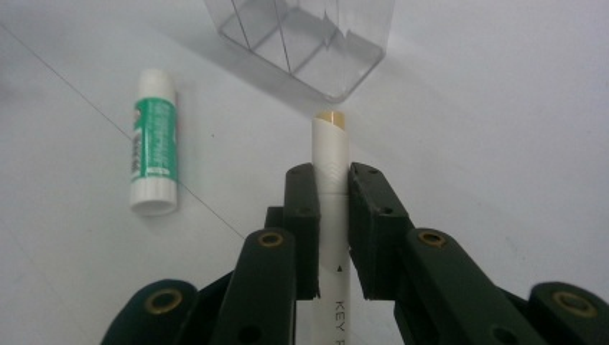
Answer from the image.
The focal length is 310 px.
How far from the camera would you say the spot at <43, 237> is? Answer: 195 mm or so.
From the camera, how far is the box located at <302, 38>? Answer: About 177 mm.
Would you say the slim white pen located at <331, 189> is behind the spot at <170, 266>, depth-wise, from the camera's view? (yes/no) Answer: no
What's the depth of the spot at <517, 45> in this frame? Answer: 213 mm, roughly.
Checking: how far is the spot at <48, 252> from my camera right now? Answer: Around 190 mm.
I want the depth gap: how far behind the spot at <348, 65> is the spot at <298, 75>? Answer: That's about 32 mm.
